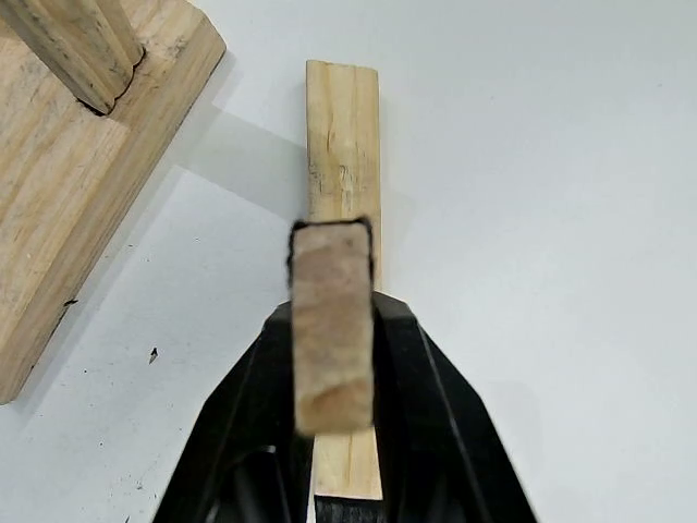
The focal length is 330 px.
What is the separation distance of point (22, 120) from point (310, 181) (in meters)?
0.15

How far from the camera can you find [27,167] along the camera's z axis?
0.16m

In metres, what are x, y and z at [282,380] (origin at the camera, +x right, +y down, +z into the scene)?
(-0.012, 0.018, 0.062)

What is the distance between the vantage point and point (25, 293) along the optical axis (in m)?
0.16

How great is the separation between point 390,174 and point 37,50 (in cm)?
15.1

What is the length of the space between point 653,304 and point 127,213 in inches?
11.10

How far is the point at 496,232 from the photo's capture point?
0.17 meters

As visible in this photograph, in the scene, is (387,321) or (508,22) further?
(508,22)

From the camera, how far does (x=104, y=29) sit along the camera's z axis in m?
0.12

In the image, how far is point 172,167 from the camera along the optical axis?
0.18 metres

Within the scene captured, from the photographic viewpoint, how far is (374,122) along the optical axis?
156 mm

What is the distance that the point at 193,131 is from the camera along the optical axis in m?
0.18

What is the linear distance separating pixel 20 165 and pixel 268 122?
0.12m

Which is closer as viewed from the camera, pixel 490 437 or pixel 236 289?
pixel 490 437

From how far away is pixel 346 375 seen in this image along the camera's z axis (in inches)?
2.41

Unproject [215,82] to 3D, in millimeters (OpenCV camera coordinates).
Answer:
(-69, -108, 178)

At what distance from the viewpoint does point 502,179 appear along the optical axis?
0.17 meters

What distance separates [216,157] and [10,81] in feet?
0.35

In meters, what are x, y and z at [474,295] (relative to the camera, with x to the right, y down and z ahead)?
(0.068, 0.007, 0.173)

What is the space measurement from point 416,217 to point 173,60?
0.14 meters
